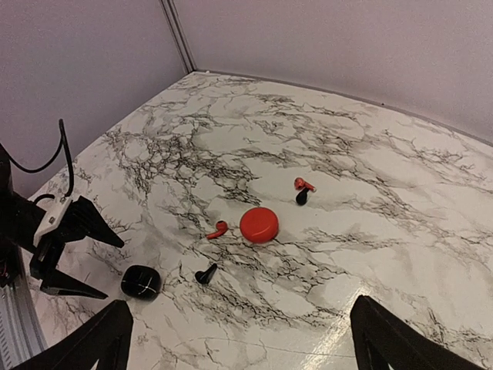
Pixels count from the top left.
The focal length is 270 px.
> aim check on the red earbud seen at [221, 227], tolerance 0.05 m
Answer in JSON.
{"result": false}
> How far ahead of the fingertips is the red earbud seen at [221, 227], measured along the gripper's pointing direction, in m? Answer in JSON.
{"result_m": 0.226}
